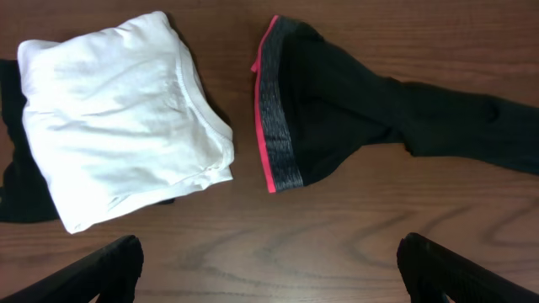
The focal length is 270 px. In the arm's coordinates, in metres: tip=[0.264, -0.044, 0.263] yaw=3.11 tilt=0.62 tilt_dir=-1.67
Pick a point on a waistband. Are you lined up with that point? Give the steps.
Waistband: pixel (274, 118)
Going straight down, the gripper lands at: (259, 210)
Gap right in the picture: about 0.017 m
Gap up in the picture: about 0.121 m
Picture right, in the arm's axes = (cos(yaw), sin(yaw)) = (cos(3.11), sin(3.11)) = (-1.000, 0.032)
Picture up, in the arm's axes = (-sin(yaw), cos(yaw)) = (-0.032, -1.000)
Move = gap right * picture right + gap up * picture up = 0.017 * (-1.000, 0.032) + 0.121 * (-0.032, -1.000) = (-0.021, -0.120) m
New position = tip + move = (0.264, -0.044) + (-0.021, -0.120) = (0.243, -0.164) m
Length of the move = sqrt((-0.021)^2 + (-0.120)^2) = 0.122 m
Lined up (within 0.02 m)? 0.122 >= 0.02, so no
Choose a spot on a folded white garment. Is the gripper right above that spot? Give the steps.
Folded white garment: pixel (126, 118)
Going straight down, the gripper lands at: (259, 210)
Gap right in the picture: about -0.151 m
Gap up in the picture: about 0.102 m
Picture right, in the arm's axes = (cos(yaw), sin(yaw)) = (cos(3.11), sin(3.11)) = (-1.000, 0.032)
Picture up, in the arm's axes = (-sin(yaw), cos(yaw)) = (-0.032, -1.000)
Move = gap right * picture right + gap up * picture up = -0.151 * (-1.000, 0.032) + 0.102 * (-0.032, -1.000) = (0.148, -0.107) m
New position = tip + move = (0.264, -0.044) + (0.148, -0.107) = (0.412, -0.151) m
Length of the move = sqrt(0.148^2 + (-0.107)^2) = 0.183 m
Lined up (within 0.02 m)? 0.183 >= 0.02, so no
